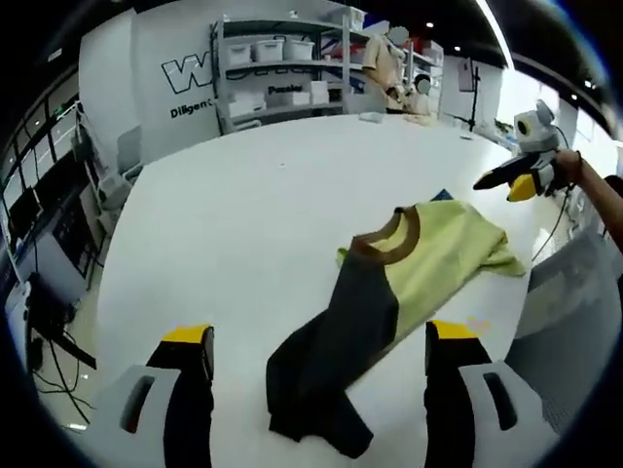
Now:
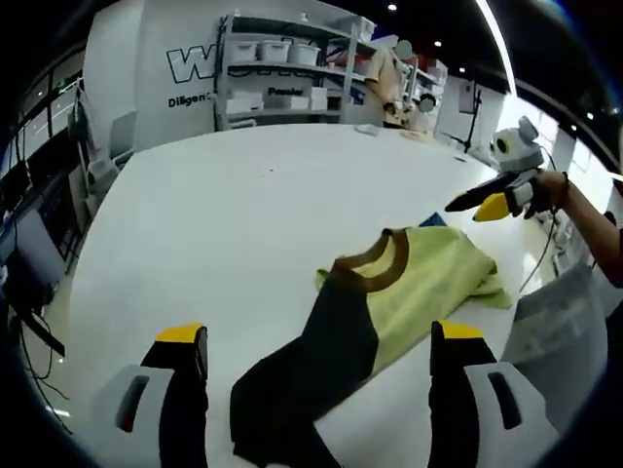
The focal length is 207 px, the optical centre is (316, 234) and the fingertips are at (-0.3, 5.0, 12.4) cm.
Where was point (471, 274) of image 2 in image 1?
[481, 244]
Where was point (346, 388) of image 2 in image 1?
[373, 354]
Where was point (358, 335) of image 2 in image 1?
[380, 303]
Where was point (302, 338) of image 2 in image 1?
[328, 310]
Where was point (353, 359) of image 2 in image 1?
[377, 325]
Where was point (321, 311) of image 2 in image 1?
[344, 285]
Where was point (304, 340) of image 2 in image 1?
[330, 312]
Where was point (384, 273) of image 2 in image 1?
[399, 247]
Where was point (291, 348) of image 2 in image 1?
[319, 320]
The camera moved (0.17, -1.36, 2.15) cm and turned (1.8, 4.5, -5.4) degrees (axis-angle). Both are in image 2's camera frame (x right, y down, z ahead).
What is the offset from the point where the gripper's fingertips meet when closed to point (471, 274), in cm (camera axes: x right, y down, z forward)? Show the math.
Match in image 1: (481, 244)
Lens distortion: too large to triangulate
Depth ≈ 23.9 cm
Right of the camera ≈ 23.1 cm
Down from the camera ≈ 6.0 cm
From the fingertips = (right, down, depth) − fingertips = (23.1, 6.0, 23.9) − (-0.3, 5.0, 12.4) = (23.4, 1.0, 11.5) cm
If I closed now, would that point be between the fingertips? no
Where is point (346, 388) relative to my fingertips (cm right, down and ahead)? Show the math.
Match in image 1: (373, 354)
Lens distortion: too large to triangulate
Depth ≈ 13.7 cm
Right of the camera ≈ 2.5 cm
Down from the camera ≈ 12.9 cm
From the fingertips = (right, down, depth) − fingertips = (2.5, 12.9, 13.7) − (-0.3, 5.0, 12.4) = (2.8, 7.9, 1.3) cm
If I closed now, would that point be between the fingertips? no
